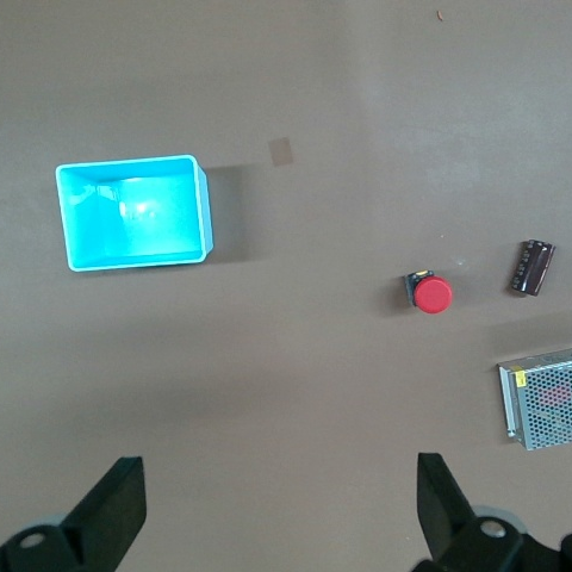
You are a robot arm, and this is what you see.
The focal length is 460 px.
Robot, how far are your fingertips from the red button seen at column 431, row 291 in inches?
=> 13.7
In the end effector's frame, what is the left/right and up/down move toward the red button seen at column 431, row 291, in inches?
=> right: 5.3, up: 1.3
